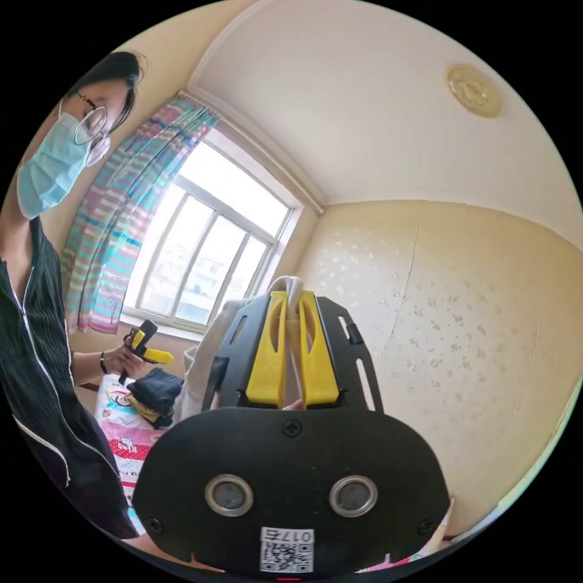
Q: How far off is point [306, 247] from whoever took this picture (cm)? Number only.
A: 234.3
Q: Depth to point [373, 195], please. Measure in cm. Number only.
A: 174.6
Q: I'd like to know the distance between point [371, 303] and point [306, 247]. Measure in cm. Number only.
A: 125.6
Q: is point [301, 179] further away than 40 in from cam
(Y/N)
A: Y
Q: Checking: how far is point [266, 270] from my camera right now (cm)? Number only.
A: 229.0
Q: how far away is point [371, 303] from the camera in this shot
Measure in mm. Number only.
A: 1498
